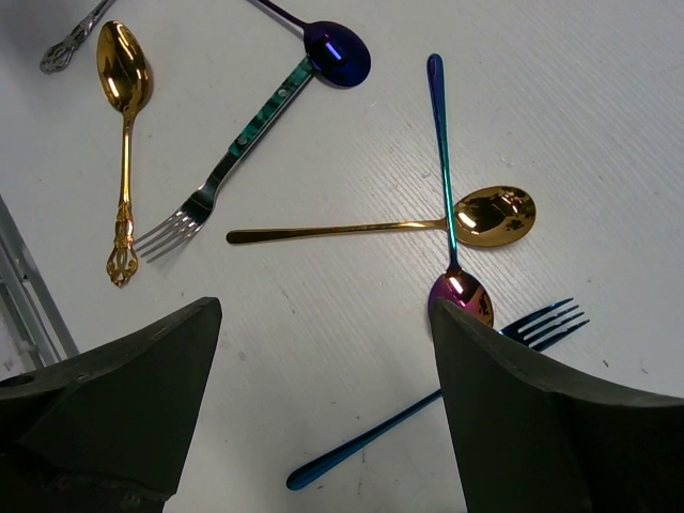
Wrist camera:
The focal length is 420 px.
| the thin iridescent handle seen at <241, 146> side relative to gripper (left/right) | left |
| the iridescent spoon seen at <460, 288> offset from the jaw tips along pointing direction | 7.0 centimeters |
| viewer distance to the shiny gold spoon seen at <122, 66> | 32.0 centimeters |
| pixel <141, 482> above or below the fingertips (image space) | below |
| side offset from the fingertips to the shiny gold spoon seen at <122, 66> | left: 16.5 centimeters |
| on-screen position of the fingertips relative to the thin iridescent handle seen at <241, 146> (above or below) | below |
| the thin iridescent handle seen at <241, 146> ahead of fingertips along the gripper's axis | 17.7 centimeters |
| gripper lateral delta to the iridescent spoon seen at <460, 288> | right: 7.8 centimeters |
